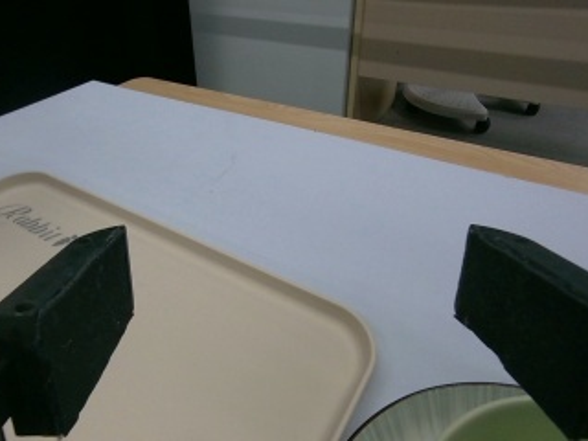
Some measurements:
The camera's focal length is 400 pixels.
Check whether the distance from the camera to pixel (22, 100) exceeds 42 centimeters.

Yes.

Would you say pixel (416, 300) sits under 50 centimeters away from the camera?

Yes.

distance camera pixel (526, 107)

The depth at pixel (526, 107) is 188.9 centimeters.

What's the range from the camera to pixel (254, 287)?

The depth at pixel (254, 287) is 26.9 centimeters.

